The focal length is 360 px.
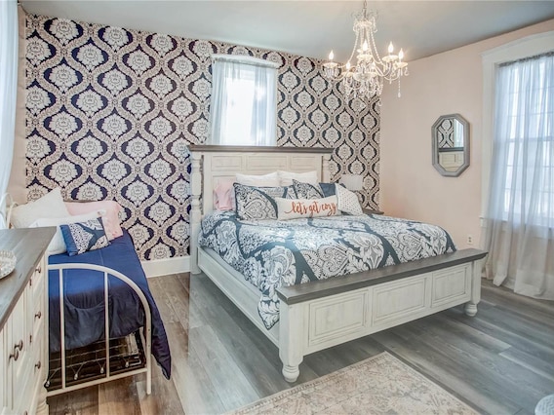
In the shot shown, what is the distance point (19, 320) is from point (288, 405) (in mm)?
1349

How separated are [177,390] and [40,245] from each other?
1.12m

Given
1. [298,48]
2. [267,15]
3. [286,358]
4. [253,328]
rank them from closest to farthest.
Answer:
[286,358] < [253,328] < [267,15] < [298,48]

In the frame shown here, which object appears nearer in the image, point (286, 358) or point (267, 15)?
point (286, 358)

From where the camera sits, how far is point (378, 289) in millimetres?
2458

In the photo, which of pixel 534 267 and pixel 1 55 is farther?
pixel 534 267

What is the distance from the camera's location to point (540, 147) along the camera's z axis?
3505mm

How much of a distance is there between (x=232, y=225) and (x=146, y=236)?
4.11ft

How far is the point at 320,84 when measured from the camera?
4870mm

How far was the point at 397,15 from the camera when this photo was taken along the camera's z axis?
3303 millimetres

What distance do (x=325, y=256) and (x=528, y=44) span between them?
10.2ft

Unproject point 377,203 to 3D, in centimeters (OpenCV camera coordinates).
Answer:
(153, -7, 550)

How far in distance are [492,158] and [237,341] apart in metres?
3.29

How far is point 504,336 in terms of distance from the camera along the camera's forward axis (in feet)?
8.79

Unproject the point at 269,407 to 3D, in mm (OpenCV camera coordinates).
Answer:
(-40, 1047, 1877)

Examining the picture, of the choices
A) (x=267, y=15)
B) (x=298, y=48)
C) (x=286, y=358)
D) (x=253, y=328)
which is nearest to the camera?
(x=286, y=358)

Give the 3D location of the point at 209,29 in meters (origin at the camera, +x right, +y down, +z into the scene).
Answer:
(-0.70, -1.83, 3.67)

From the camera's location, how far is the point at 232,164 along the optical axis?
4.12 metres

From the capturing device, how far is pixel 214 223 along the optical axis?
360cm

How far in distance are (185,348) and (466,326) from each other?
2137 mm

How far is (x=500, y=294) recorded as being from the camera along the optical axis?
3.55m

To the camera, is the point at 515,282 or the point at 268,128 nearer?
the point at 515,282

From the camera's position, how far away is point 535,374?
221 cm
